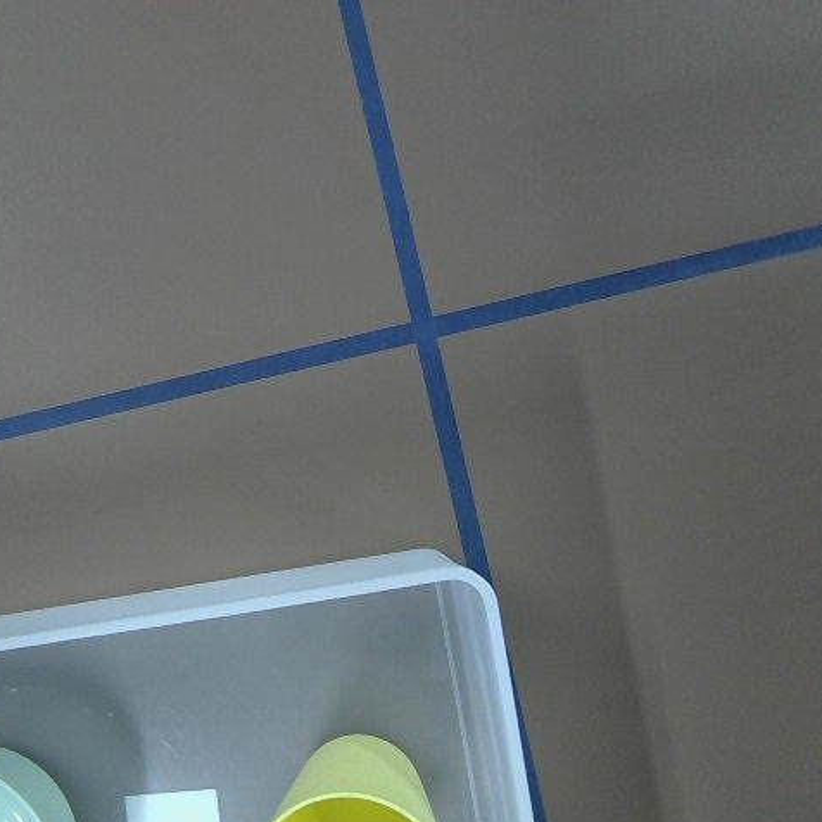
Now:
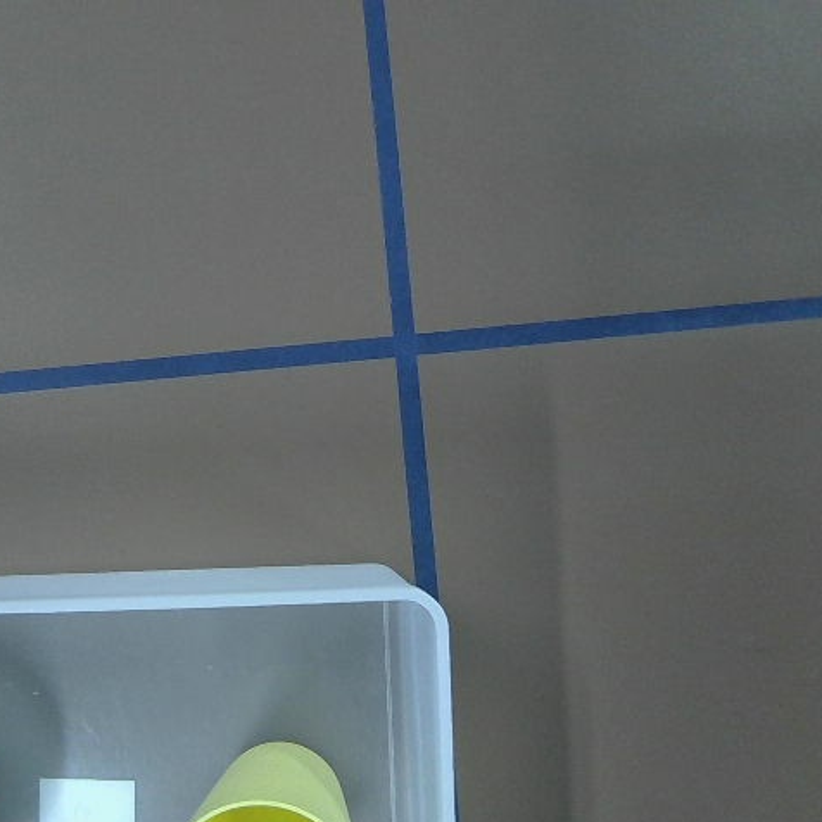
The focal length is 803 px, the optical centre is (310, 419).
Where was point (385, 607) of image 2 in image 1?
[438, 589]
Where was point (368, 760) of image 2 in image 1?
[443, 744]
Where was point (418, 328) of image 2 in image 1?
[435, 311]
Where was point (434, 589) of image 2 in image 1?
[484, 567]
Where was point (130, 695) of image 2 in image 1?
[201, 706]
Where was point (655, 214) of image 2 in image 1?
[658, 164]
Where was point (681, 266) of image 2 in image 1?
[691, 212]
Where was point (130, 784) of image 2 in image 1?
[211, 793]
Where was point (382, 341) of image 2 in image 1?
[401, 328]
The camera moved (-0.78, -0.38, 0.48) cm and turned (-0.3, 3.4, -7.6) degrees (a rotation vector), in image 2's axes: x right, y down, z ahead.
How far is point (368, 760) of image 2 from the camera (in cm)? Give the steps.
In image 1: (443, 744)
Lens distortion: small
Without the rotation = (443, 744) rotated by (0.3, -3.4, 7.6) degrees = (351, 749)
Disparity in x = 351 - 368 = -17 px
Pixels from centre = 351 - 310 = 41 px
Depth = (focal length * move right - pixels from centre * move ahead) / disparity = (803 * (-0.78) - 41 * 0.48) / (-17) = (-626.34 - 19.68) / (-17) = -646.02 / (-17) = 38.0 cm
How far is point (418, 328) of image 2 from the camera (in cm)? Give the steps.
In image 1: (435, 311)
Lens distortion: small
Without the rotation = (435, 311) rotated by (0.3, -3.4, 7.6) degrees = (400, 322)
Disparity in x = 400 - 418 = -18 px
Pixels from centre = 400 - 310 = 90 px
Depth = (focal length * move right - pixels from centre * move ahead) / disparity = (803 * (-0.78) - 90 * 0.48) / (-18) = (-626.34 - 43.2) / (-18) = -669.54 / (-18) = 37.2 cm
